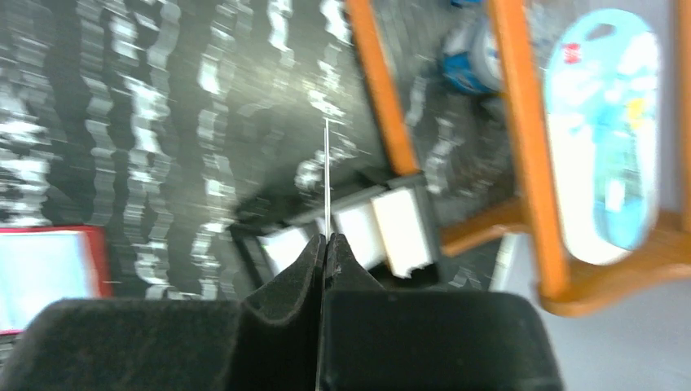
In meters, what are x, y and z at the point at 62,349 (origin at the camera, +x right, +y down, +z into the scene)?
(-0.025, 0.013, 0.030)

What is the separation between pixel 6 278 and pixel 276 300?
0.38 meters

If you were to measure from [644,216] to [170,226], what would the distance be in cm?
38.6

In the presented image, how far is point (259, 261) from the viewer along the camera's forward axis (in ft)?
1.06

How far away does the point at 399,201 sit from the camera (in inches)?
12.47

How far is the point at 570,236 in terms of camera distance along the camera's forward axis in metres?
0.24

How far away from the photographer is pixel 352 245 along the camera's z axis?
35.8 cm

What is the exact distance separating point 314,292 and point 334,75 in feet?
0.95

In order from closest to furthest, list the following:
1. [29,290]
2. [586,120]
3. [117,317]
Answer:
1. [117,317]
2. [586,120]
3. [29,290]

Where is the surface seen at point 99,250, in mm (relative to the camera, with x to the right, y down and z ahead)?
(-233, 49, 331)

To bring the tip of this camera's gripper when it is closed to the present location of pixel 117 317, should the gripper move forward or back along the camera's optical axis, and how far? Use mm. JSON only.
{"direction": "back", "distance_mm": 117}

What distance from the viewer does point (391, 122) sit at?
0.33 m

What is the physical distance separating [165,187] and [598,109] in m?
0.35

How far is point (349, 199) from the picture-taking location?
0.996 ft

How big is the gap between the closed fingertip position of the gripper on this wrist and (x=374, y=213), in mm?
185

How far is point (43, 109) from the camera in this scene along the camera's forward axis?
0.30 metres

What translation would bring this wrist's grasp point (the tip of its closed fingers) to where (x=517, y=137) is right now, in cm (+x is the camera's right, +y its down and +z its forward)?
(11.4, -5.6, 7.0)

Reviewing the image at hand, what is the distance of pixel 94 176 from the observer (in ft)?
1.04

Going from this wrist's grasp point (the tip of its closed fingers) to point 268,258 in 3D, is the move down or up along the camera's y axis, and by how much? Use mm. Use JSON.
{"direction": "down", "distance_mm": 37}

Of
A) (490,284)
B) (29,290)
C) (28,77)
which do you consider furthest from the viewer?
(490,284)

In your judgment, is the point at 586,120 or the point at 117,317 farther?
the point at 586,120

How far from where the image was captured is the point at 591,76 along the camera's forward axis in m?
0.22

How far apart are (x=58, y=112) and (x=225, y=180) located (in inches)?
5.79

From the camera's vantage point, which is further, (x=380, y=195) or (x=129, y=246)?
(x=129, y=246)

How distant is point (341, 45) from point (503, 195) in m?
0.24

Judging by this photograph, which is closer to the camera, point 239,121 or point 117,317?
point 117,317

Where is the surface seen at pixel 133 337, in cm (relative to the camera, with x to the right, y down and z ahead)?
(-1.9, 1.2, 3.1)
